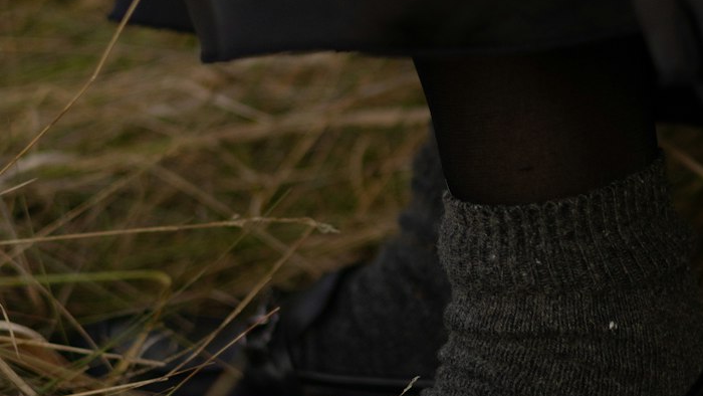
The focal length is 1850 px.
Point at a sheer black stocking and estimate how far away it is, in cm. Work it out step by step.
Pixel: (542, 120)
Opposite edges: (434, 129), (651, 108)
Apparent span = sqrt((651 - 434)^2 + (129 - 108)^2) = 218 px
Physical span: about 7.9 cm
Depth = focal length * physical span / apparent span = 1850 * 7.9 / 218 = 67.0 cm
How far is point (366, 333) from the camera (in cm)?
86.1
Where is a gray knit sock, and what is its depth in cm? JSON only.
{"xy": [566, 334], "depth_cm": 68.6}
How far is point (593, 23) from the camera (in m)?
0.636
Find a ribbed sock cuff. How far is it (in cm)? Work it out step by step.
Pixel: (566, 236)
Opposite edges: (440, 254), (681, 221)
Apparent span = sqrt((681 - 440)^2 + (254 - 221)^2) = 243 px
Physical span: about 9.0 cm
Depth = focal length * physical span / apparent span = 1850 * 9.0 / 243 = 68.5 cm
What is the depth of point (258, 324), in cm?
84.6
